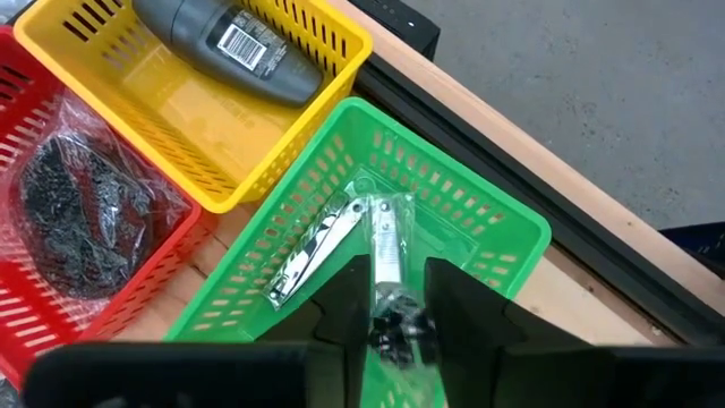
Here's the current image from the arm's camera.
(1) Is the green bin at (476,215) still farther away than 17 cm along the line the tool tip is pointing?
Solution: nope
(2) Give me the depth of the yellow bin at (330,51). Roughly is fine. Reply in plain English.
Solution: Looks like 21 cm.
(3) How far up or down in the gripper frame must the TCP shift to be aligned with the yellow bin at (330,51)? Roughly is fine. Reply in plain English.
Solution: You need 6 cm up.
